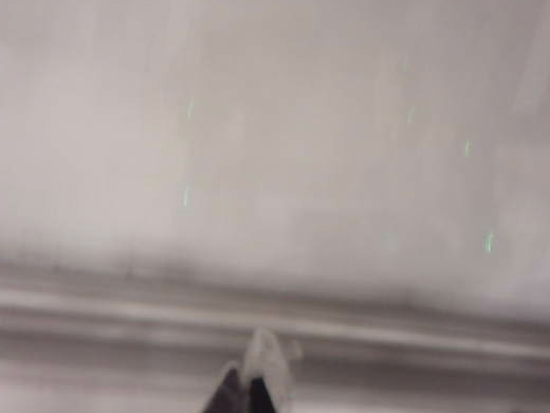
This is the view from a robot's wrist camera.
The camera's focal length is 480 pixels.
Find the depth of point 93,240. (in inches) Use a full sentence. Point 93,240 has a depth from the camera of 14.8in.
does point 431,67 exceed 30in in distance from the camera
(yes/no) no
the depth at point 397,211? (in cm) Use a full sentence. Relative to the camera, point 397,211 sits at a depth of 38.2cm.
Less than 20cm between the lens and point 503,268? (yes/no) no
